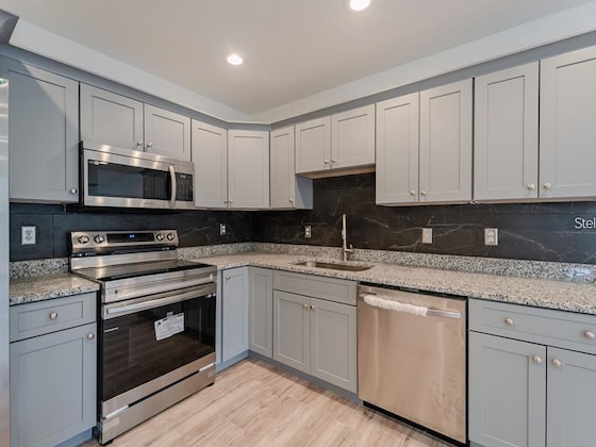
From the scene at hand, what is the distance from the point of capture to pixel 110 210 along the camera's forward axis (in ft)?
7.54

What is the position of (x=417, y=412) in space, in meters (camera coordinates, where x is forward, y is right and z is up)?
(1.80, 0.74, -1.17)

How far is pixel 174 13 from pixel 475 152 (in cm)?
213

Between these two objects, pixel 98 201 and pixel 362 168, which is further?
pixel 362 168

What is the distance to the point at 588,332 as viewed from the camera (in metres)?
1.33

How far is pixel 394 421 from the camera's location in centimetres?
193

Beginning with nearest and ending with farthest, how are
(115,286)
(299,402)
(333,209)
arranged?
(115,286), (299,402), (333,209)

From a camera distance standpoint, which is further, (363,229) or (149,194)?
(363,229)

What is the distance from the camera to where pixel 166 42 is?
210 centimetres

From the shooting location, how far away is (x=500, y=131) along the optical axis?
184 centimetres

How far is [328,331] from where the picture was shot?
2211mm

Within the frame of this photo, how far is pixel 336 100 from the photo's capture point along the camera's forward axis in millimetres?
2862

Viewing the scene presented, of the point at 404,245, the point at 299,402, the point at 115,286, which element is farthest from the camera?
the point at 404,245

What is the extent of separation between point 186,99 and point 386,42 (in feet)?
6.30

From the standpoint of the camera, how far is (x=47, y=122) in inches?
70.8

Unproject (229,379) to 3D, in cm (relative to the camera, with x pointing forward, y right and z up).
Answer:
(242, -57, -130)

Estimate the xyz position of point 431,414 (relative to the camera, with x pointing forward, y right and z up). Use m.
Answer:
(1.75, 0.80, -1.14)

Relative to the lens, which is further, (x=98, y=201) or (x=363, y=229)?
(x=363, y=229)

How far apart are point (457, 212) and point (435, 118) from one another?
0.74 m

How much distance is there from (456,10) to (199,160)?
7.29 ft

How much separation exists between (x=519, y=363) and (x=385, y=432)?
2.97 feet

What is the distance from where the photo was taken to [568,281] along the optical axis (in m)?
1.82

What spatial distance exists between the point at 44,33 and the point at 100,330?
206 cm
